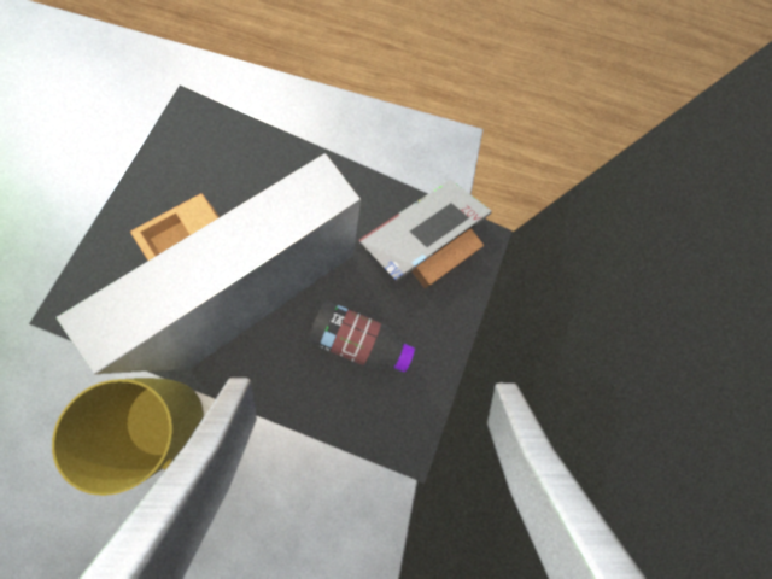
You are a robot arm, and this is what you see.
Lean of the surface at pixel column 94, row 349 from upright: 90 degrees
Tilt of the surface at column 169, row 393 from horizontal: 89 degrees
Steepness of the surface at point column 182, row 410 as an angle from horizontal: 88 degrees
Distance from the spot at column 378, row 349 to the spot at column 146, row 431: 27.0 centimetres
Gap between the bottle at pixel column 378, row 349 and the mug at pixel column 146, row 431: 13.1 centimetres
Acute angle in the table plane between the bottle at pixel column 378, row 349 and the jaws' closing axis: 21 degrees
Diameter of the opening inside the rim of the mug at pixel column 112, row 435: 9.0 centimetres
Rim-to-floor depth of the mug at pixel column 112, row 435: 9.8 centimetres
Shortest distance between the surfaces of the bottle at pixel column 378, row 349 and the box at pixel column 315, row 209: 3.1 centimetres
